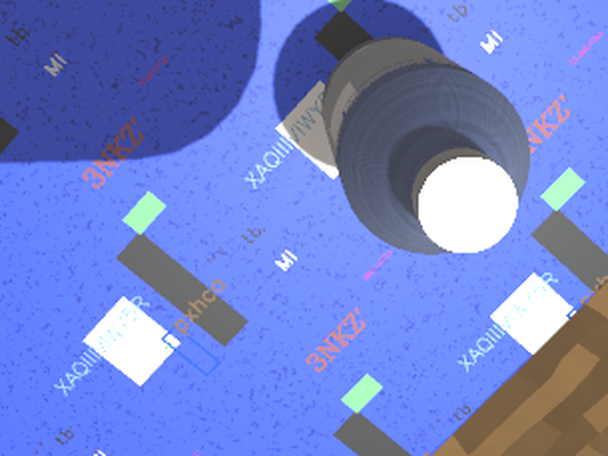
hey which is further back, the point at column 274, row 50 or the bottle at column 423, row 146 point at column 274, row 50
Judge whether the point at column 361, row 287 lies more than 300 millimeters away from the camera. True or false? true
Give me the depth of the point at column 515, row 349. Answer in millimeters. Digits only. 498
